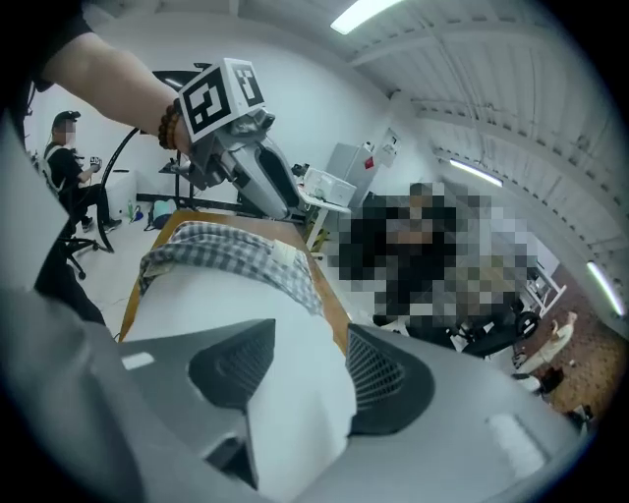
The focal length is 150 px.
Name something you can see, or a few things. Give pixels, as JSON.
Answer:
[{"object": "white pillow", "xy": [294, 393]}, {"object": "pillowcase", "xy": [231, 250]}]

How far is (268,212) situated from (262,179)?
41mm

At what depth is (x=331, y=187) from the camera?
1.42 m

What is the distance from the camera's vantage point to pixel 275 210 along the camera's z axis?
0.18m

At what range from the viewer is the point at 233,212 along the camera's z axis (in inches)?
82.46

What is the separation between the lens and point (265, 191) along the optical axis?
6.52 inches

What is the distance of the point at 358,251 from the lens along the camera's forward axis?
5.535ft

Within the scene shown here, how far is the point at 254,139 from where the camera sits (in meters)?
0.17

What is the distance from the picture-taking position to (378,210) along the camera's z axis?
4.950ft

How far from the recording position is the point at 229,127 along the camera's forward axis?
12.9 centimetres

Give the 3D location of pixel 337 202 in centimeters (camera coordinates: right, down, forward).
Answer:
(26.5, -44.9, 154.8)

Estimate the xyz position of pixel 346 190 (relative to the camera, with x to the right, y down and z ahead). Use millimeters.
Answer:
(355, -577, 1503)
